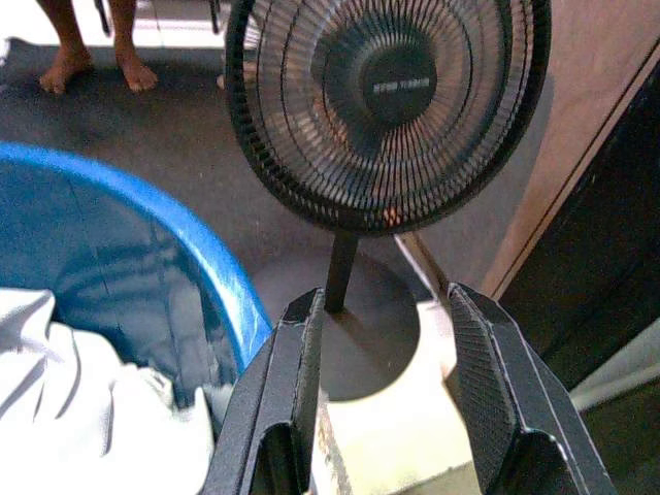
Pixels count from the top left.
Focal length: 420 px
Estimate depth: the basin at (197,242). Tell me briefly.
Answer:
The depth is 18.5cm.
Looking at this photo, what's the depth of the spot at pixel (499,390)? Tell me briefly.
Answer:
It's about 7.4cm away.
The spot at pixel (278,26) is how far from the camera? Tell me briefly.
Answer:
About 37.8cm.
The spot at pixel (405,172) is less than 100cm from camera, true? True or false?
Answer:
true
Let me check the distance from the spot at pixel (588,172) to the basin at (197,242). Tell me briefly.
Answer:
It's about 45.9cm.
